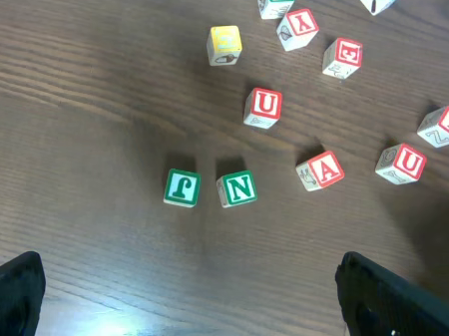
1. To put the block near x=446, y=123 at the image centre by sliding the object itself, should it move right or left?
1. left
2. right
1
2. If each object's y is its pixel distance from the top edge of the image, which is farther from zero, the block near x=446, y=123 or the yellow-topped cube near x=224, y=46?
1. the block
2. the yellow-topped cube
1
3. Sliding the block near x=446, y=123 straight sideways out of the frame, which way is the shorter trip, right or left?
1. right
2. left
1
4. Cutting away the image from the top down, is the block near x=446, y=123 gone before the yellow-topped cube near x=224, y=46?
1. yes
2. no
2
